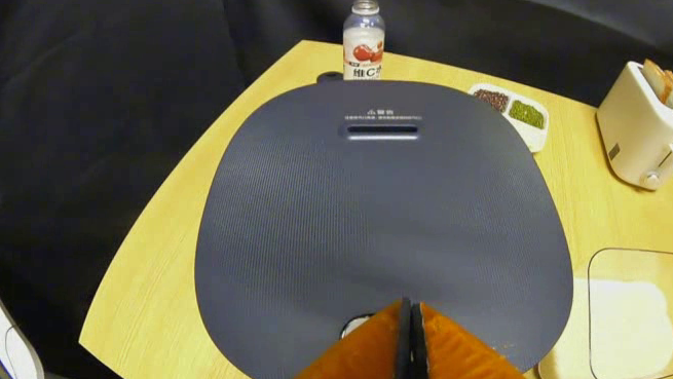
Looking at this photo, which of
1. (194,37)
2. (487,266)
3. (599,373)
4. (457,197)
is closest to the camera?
(487,266)

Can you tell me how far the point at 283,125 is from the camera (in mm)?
209

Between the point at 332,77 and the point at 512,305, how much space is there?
1.721 ft

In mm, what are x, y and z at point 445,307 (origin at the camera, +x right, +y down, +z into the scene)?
(49, 65, 140)

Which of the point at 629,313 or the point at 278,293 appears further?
the point at 629,313

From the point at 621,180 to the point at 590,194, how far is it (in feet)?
0.291

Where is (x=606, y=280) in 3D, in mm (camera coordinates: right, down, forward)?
(308, 131, 275)

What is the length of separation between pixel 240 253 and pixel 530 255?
0.501ft

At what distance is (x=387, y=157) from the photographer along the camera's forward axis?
18.8cm

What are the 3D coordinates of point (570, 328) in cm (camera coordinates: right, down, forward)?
(23.2, 17.3, 24.9)

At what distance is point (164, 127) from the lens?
2.516 ft

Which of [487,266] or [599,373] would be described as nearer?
[487,266]

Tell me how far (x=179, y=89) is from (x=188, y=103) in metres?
0.057

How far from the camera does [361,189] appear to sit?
0.179 meters

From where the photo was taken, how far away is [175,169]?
449 millimetres

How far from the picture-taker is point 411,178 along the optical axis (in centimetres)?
18.0

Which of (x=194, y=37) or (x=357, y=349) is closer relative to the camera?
(x=357, y=349)

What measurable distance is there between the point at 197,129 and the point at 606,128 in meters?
0.974

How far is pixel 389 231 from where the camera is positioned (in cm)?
16.5

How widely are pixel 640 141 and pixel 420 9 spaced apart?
1.687 ft

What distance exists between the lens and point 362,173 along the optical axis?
0.185 m

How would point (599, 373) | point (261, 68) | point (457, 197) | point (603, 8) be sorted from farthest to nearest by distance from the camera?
point (261, 68), point (603, 8), point (599, 373), point (457, 197)

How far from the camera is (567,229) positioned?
330 millimetres
